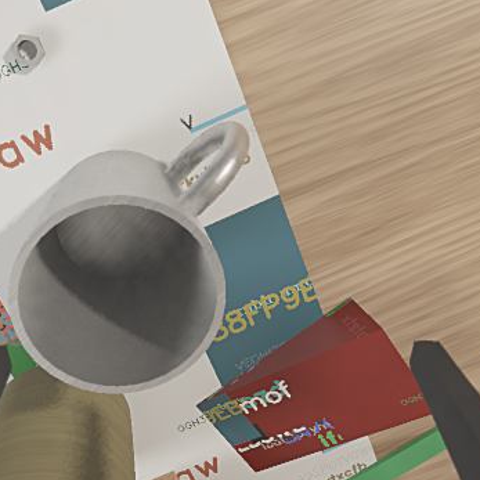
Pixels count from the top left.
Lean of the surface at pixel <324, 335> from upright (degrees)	0
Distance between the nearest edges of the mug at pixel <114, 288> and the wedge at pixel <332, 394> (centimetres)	8.2
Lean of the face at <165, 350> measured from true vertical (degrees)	0
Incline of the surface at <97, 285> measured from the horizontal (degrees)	90
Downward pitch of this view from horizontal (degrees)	68
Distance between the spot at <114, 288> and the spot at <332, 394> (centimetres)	13.6
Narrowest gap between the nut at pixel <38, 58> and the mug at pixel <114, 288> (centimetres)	4.7
